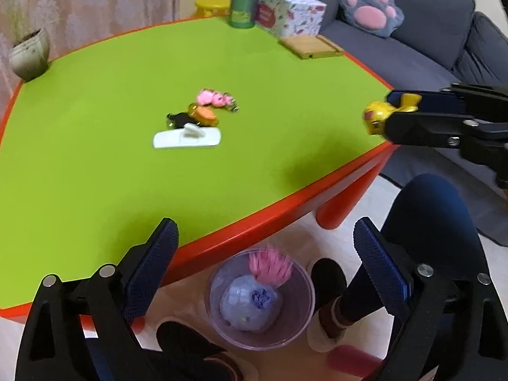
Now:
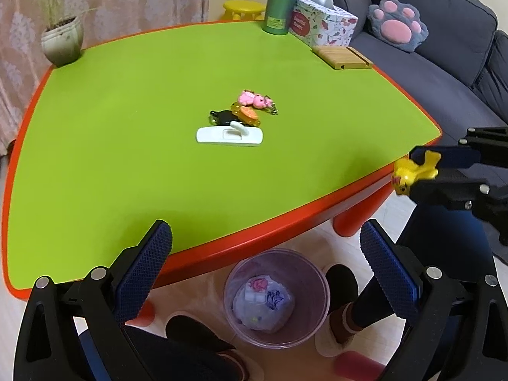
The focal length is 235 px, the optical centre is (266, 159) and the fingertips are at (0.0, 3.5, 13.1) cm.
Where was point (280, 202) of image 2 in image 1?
[250, 199]
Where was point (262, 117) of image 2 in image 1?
[221, 115]
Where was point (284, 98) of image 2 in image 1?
[247, 93]
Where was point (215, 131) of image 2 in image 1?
[171, 135]
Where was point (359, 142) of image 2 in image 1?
[329, 131]
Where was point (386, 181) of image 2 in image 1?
[367, 168]
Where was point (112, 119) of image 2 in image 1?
[76, 130]
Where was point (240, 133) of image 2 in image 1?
[196, 135]
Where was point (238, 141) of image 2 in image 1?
[195, 144]
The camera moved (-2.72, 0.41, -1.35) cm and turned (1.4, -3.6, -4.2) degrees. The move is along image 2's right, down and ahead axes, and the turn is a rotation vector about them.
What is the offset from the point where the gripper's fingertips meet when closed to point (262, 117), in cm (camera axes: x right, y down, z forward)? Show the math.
Match in image 1: (221, 115)
Lens distortion: small
Without the rotation = (221, 115) rotated by (-1.4, 3.6, 4.2) degrees = (239, 119)
Disparity in x = 239 - 262 = -23 px
Pixels from centre = 239 - 266 = -27 px
Depth = (focal length · move right - pixels from centre · move ahead) / disparity = (235 · (-2.72) - (-27) · (-1.35)) / (-23) = (-639.2 - 36.45) / (-23) = -675.65 / (-23) = 29.4 cm
Right of the camera = (x - centre x) · depth / focal length = (262 - 266) · 29.4 / 235 = -0.5 cm
Down from the camera = (y - centre y) · depth / focal length = (117 - 159) · 29.4 / 235 = -5.3 cm
From the fingertips = (right, down, depth) - fingertips = (-0.5, -5.3, 29.4) - (0.0, 3.5, 13.1) = (-0.5, -8.8, 16.3) cm
Would the fingertips close on that exact spot? no
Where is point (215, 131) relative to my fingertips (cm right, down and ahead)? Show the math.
Match in image 1: (171, 135)
Lens distortion: too large to triangulate
Depth ≈ 25.9 cm
Right of the camera ≈ -5.8 cm
Down from the camera ≈ -3.2 cm
From the fingertips = (right, down, depth) - fingertips = (-5.8, -3.2, 25.9) - (0.0, 3.5, 13.1) = (-5.8, -6.7, 12.8) cm
Would the fingertips close on that exact spot? no
